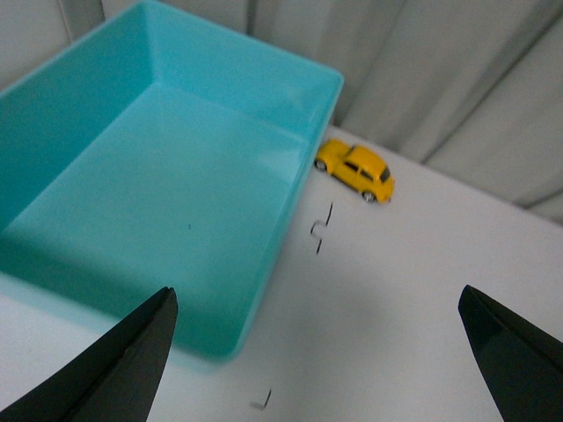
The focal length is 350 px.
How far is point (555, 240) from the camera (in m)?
0.459
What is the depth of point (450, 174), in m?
0.484
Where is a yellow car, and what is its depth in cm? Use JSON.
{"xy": [356, 164], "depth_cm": 40.1}
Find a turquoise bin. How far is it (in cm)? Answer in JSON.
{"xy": [159, 145], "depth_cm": 40.2}
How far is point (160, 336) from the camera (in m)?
0.088
